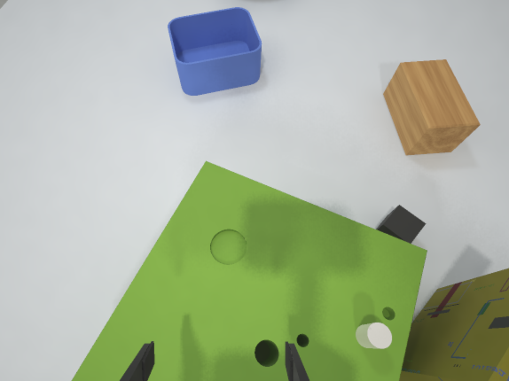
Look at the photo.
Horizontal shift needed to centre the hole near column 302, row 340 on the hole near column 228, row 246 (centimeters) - 7.7 cm
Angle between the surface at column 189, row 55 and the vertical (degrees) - 90 degrees
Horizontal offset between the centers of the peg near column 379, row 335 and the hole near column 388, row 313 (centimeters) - 2.1 cm
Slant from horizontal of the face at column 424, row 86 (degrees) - 0 degrees
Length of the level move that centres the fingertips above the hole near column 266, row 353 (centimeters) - 2.5 cm
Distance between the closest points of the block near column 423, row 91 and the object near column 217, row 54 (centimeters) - 15.2 cm
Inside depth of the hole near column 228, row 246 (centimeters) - 0.3 cm
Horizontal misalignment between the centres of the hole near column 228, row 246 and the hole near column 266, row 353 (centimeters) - 7.2 cm
